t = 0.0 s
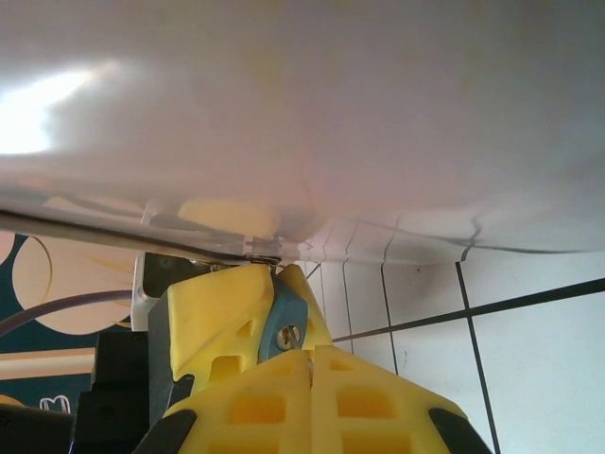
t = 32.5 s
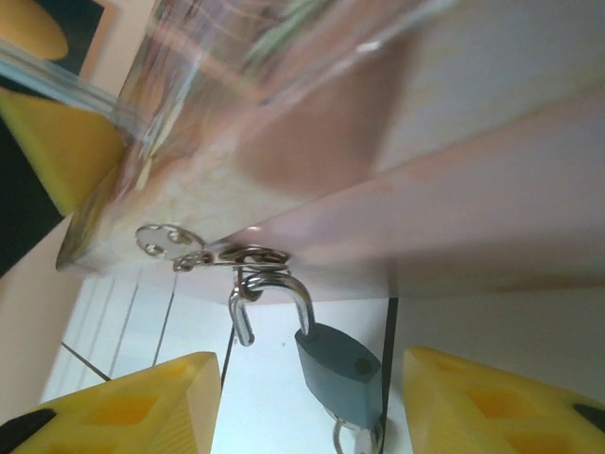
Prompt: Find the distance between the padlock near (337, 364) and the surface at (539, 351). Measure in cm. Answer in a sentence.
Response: The actual distance between the padlock near (337, 364) and the surface at (539, 351) is close to 4.8 centimeters.

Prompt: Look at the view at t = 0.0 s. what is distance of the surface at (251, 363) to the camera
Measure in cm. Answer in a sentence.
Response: The surface at (251, 363) has a depth from the camera of 11.5 centimeters.

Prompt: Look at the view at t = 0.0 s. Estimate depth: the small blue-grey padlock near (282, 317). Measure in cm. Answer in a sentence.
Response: The small blue-grey padlock near (282, 317) lies at roughly 11.1 centimeters from the camera.

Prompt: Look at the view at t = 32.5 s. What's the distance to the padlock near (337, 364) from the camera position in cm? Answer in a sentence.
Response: The distance from the camera to the padlock near (337, 364) comes out to 9.8 centimeters.

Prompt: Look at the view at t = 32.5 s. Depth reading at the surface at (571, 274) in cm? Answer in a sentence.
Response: From where the picture was taken, the surface at (571, 274) is about 7.9 centimeters away.

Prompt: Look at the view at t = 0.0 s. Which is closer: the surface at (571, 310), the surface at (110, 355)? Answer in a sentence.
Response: Measured from the camera, the closer of the surface at (571, 310) and the surface at (110, 355) is the surface at (571, 310).

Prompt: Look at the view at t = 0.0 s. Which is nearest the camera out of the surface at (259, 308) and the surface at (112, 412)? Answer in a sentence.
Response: In the comparison between the surface at (259, 308) and the surface at (112, 412), the closer to the camera is the surface at (259, 308).

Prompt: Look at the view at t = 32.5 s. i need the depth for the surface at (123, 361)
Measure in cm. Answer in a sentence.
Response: In camera coordinates, the surface at (123, 361) has a depth of 31.5 centimeters.

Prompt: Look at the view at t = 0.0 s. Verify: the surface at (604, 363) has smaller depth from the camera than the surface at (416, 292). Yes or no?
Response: yes

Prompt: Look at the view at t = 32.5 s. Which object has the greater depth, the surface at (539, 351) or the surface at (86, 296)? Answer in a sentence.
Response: Between the surface at (86, 296) and the surface at (539, 351), the one that lies farther from the camera is the surface at (86, 296).

